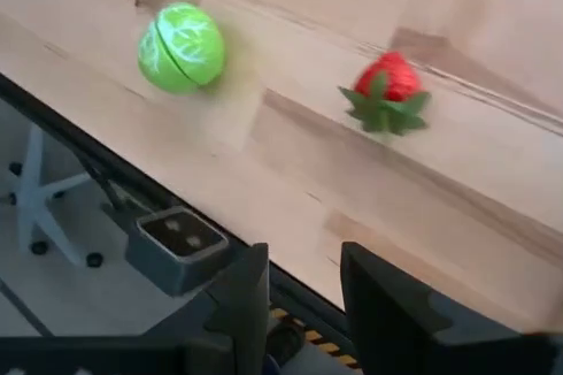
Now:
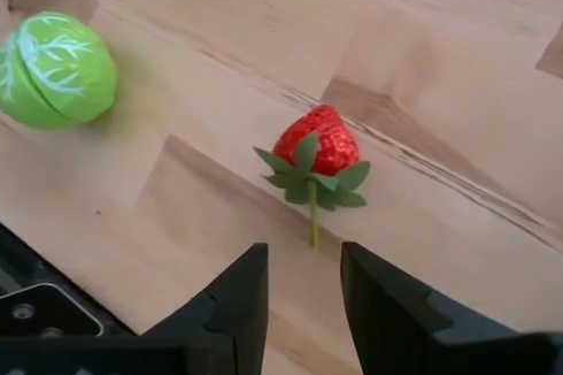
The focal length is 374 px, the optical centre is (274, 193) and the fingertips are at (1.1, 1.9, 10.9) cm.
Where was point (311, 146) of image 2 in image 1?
[382, 81]
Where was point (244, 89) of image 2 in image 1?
[324, 46]
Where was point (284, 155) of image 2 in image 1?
[361, 91]
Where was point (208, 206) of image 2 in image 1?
[300, 142]
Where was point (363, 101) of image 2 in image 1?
[424, 47]
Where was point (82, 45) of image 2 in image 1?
[202, 25]
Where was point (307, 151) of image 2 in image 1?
[379, 85]
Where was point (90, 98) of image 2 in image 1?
[208, 65]
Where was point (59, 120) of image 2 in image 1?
[188, 84]
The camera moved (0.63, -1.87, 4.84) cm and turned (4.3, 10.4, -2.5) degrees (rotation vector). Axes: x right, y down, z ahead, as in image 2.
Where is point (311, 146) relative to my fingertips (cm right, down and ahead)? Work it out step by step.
Same point in image 1: (382, 81)
Lens distortion: small
With the camera's turn undone = (382, 81) rotated by (-4.3, -10.4, 2.5) degrees = (314, 117)
Shift in y = 117 − 146 = -29 px
Pixels from centre = 117 − 193 = -76 px
Depth = (focal length × move down − pixels from centre × move ahead) / shift = (374 × (-1.87) − (-76) × 4.84) / (-29) = (-699.38 − (-367.84)) / (-29) = -331.54 / (-29) = 11.4 cm
Right of the camera = (x − centre x) × depth / focal length = (311 − 274) × 11.4 / 374 = 1.1 cm
Down from the camera = (y − centre y) × depth / focal length = (146 − 193) × 11.4 / 374 = -1.4 cm
From the fingertips = (right, down, depth) − fingertips = (1.1, -1.4, 11.4) − (1.1, 1.9, 10.9) = (0.0, -3.3, 0.5) cm
Between the fingers? no
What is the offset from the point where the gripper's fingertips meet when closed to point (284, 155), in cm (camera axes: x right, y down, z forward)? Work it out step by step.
Same point in image 1: (361, 91)
Lens distortion: small
With the camera's turn undone = (361, 91) rotated by (-4.3, -10.4, 2.5) degrees = (294, 125)
Shift in y = 125 − 155 = -30 px
Pixels from centre = 125 − 193 = -68 px
Depth = (focal length × move down − pixels from centre × move ahead) / shift = (374 × (-1.87) − (-68) × 4.84) / (-30) = (-699.38 − (-329.12)) / (-30) = -370.26 / (-30) = 12.3 cm
Right of the camera = (x − centre x) × depth / focal length = (284 − 274) × 12.3 / 374 = 0.3 cm
Down from the camera = (y − centre y) × depth / focal length = (155 − 193) × 12.3 / 374 = -1.2 cm
From the fingertips = (right, down, depth) − fingertips = (0.3, -1.2, 12.3) − (1.1, 1.9, 10.9) = (-0.8, -3.1, 1.4) cm
Between the fingers? no
